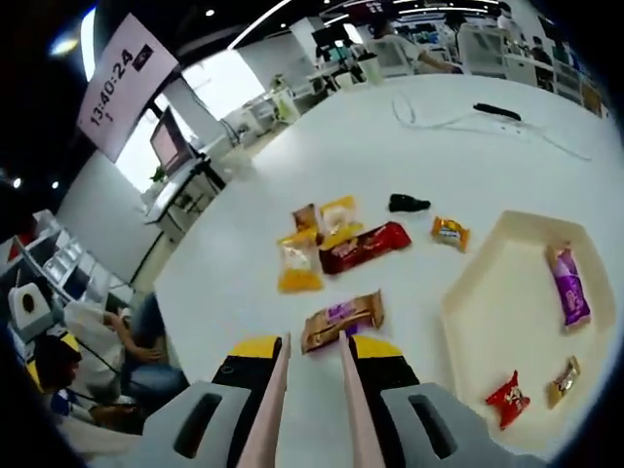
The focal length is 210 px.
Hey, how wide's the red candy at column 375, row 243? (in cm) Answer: I'd say 2.8 cm.
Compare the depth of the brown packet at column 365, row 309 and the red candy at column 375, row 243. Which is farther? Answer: The red candy is more distant.
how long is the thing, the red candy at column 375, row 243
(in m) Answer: Around 0.094 m long.
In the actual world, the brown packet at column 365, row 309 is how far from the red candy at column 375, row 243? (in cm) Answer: Approximately 7.2 cm.
